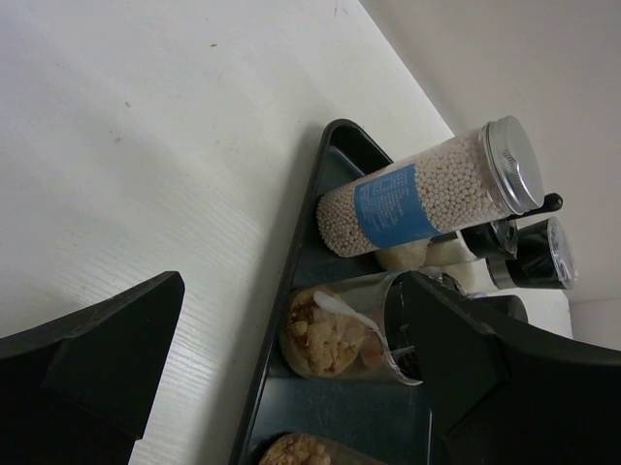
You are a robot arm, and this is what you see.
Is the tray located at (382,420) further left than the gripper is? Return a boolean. false
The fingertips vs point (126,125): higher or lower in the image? lower
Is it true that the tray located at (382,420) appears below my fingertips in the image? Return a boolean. true
